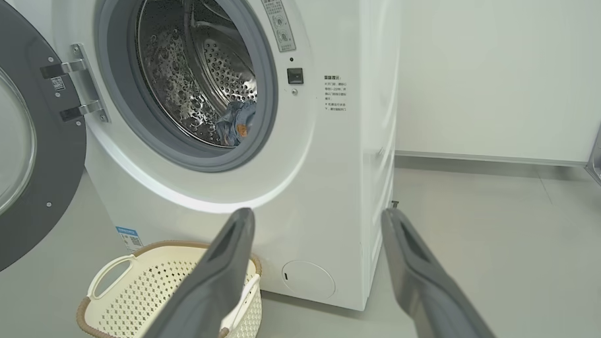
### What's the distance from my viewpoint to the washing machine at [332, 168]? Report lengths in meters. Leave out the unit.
0.489

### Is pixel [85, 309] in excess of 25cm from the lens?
Yes.

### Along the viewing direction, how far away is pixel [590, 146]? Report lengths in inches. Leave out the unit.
36.7

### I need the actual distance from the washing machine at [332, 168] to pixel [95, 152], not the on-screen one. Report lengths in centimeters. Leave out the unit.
49.1

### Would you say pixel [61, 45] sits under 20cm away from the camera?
No.

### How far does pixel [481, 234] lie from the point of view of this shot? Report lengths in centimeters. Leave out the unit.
82.1

